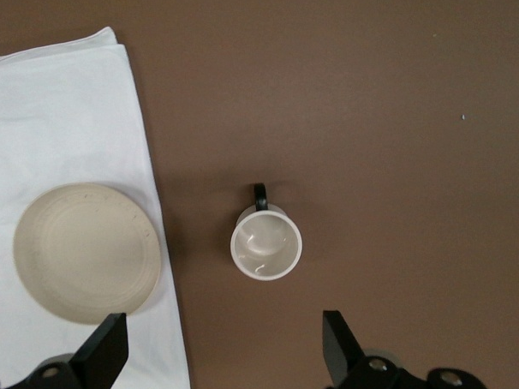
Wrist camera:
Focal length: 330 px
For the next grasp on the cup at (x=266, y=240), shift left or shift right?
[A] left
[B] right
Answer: B
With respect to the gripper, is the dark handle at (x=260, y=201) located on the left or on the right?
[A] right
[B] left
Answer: A
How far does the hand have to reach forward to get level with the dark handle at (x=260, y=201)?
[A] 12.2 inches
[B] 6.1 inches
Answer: A
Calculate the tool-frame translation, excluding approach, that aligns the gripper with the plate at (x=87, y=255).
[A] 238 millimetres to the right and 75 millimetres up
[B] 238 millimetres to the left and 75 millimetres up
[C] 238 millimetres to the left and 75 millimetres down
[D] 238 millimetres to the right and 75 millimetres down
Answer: C
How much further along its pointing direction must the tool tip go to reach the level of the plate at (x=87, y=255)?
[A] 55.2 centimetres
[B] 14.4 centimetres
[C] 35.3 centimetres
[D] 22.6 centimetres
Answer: C
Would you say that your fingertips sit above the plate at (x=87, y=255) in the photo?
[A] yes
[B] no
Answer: B
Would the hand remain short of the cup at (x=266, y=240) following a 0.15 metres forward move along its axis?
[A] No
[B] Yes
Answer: B
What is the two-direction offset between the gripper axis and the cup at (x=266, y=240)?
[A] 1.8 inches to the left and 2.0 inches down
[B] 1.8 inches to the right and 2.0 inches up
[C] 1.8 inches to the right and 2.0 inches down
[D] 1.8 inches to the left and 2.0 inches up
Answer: C
